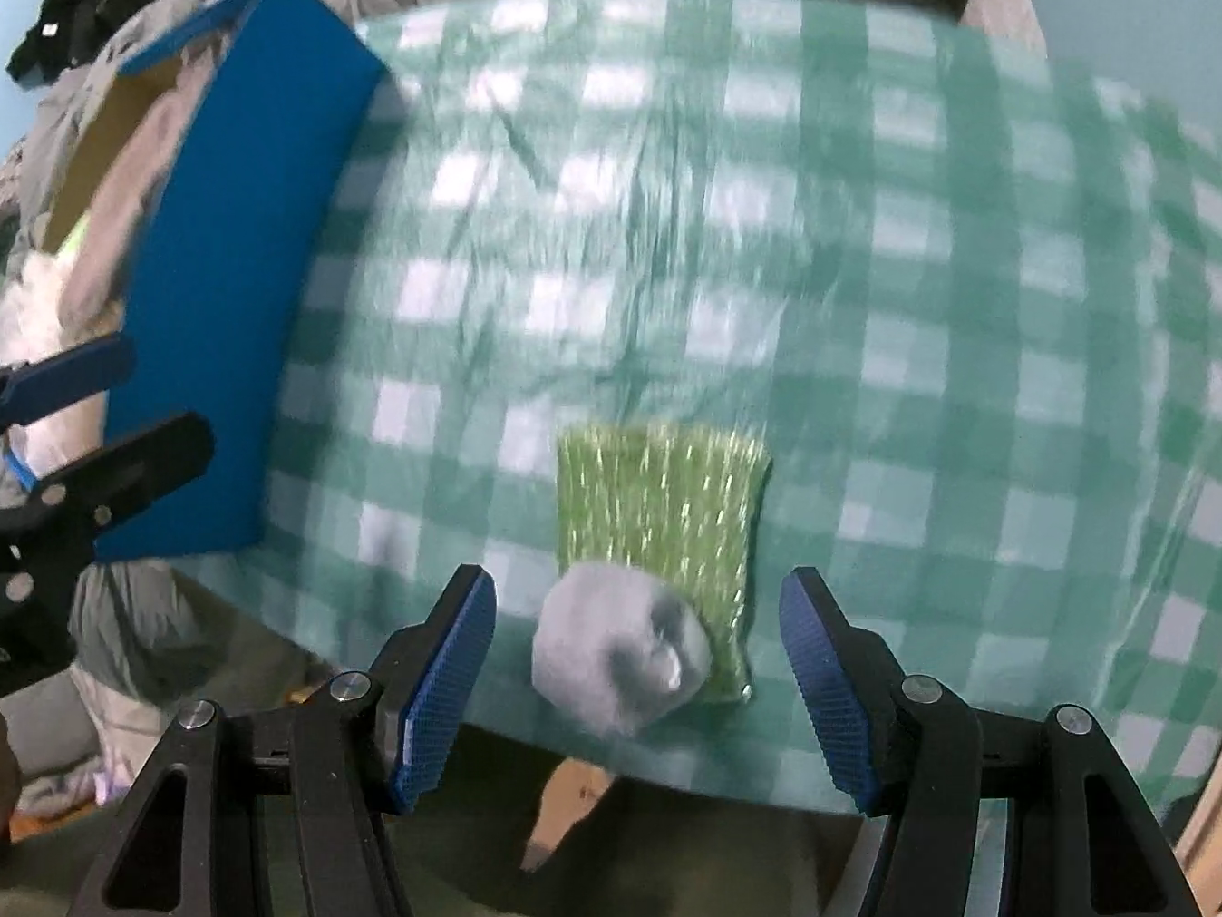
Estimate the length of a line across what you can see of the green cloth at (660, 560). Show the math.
Physical size ~ 7.4 cm
Edges: (558, 552), (748, 567)
Apparent size = sqrt((748 - 558)**2 + (567 - 552)**2) = 191 px
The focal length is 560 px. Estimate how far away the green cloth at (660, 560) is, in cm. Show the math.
Distance = focal length * physical size / apparent size = 560 * 7.4 / 191 = 21.7 cm
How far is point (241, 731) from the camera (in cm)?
6.3
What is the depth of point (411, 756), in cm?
6.5
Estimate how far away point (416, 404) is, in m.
0.243
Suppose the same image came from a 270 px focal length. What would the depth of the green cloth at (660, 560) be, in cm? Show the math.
Distance = focal length * physical size / apparent size = 270 * 7.4 / 191 = 10.5 cm
